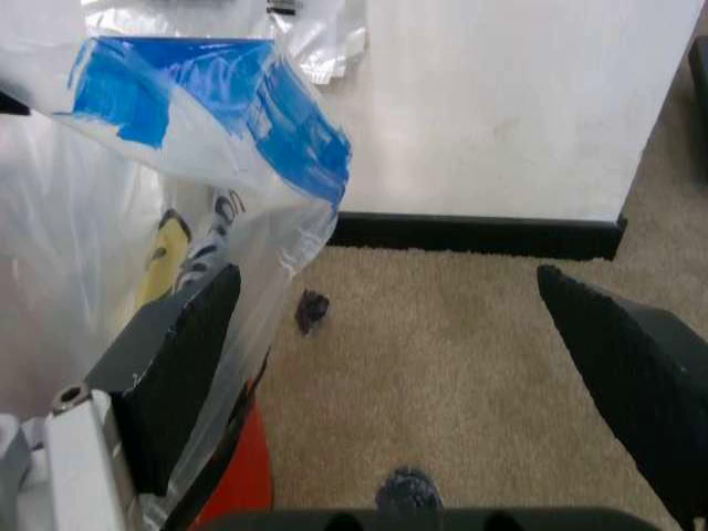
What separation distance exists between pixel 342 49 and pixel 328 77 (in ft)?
0.09

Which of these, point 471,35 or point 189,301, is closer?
point 189,301

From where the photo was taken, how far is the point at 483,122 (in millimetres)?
461

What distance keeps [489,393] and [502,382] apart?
0.071 feet

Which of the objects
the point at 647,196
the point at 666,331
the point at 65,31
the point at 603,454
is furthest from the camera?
the point at 647,196

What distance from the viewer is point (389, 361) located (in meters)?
0.47

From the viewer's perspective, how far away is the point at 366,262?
566 mm

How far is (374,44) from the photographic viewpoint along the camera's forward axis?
0.43 meters

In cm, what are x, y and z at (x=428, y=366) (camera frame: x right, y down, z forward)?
(9.9, 9.5, 45.6)

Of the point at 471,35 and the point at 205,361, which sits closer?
the point at 205,361

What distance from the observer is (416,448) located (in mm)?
398

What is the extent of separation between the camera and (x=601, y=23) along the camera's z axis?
38.9cm

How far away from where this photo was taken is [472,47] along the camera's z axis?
41.8cm

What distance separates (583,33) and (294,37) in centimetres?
32.1

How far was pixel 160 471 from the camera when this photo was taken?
7.5cm

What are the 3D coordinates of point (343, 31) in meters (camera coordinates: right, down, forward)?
(-0.008, -0.188, 0.381)

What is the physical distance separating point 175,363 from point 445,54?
43.0 centimetres
